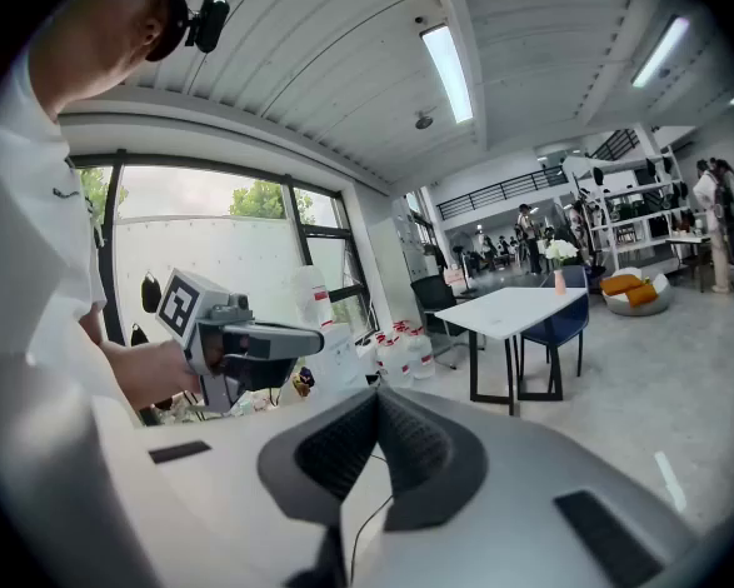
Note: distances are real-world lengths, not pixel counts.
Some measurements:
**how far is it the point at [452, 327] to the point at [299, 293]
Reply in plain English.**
That's roughly 1.38 m.

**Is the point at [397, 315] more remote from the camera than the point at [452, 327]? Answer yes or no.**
yes

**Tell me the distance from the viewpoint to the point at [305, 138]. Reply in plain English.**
The camera is 1.73 m from the point at [305, 138].

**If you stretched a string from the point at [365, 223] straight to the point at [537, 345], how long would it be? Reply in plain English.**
~2.62 m

